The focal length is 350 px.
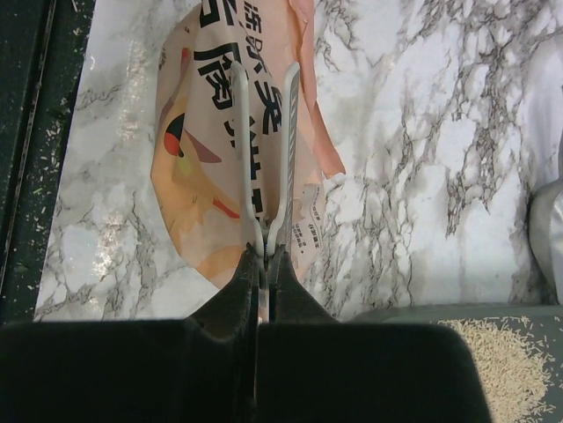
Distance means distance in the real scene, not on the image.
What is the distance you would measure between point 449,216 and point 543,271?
12.7cm

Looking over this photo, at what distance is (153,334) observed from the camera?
0.033 meters

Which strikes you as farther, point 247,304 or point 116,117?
point 116,117

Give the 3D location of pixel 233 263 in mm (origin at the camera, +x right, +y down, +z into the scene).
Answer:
(-31, 31, 210)

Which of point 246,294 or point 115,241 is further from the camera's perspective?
point 115,241

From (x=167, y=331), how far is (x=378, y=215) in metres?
0.335

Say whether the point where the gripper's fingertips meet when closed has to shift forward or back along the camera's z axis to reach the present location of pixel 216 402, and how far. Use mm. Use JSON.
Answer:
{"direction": "back", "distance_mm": 95}

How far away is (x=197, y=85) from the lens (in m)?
0.162

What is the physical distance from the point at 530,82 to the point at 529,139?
0.061 m

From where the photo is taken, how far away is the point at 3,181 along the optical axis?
0.926 feet

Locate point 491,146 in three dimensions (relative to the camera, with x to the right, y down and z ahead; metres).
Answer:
(0.224, -0.072, 0.370)

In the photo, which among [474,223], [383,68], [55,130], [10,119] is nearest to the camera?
[10,119]

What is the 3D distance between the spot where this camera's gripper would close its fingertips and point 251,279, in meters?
0.040

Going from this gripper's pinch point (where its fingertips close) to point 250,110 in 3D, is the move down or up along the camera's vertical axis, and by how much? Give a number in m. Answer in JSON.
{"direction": "up", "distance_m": 0.064}

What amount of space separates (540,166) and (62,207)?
490 mm

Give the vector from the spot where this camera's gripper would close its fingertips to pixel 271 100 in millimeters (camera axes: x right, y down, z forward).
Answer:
(0, -70, 6)

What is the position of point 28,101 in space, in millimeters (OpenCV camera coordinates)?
(-214, -93, 286)

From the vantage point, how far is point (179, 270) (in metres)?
0.317

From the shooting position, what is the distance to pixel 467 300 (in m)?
0.381

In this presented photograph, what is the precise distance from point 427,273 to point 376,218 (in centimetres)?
8.6

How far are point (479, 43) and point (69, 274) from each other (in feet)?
1.500

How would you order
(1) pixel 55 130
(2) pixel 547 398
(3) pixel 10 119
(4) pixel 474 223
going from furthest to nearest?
(2) pixel 547 398 > (4) pixel 474 223 > (1) pixel 55 130 > (3) pixel 10 119

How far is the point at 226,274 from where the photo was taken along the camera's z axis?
8.35 inches

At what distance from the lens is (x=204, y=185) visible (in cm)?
20.0

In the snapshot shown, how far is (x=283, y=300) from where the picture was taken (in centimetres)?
9.1

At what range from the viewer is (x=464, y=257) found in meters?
0.375
